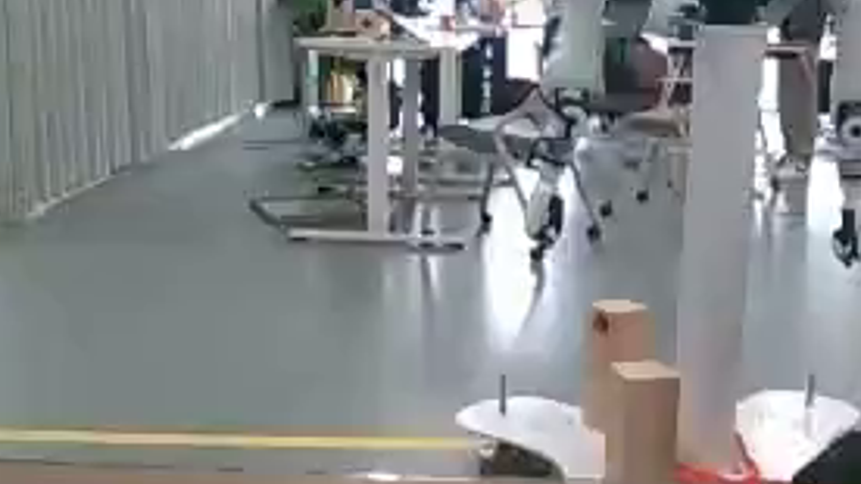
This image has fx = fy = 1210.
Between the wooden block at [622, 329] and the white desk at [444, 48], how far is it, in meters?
2.519 m or so.
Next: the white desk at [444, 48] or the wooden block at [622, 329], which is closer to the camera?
That's the wooden block.
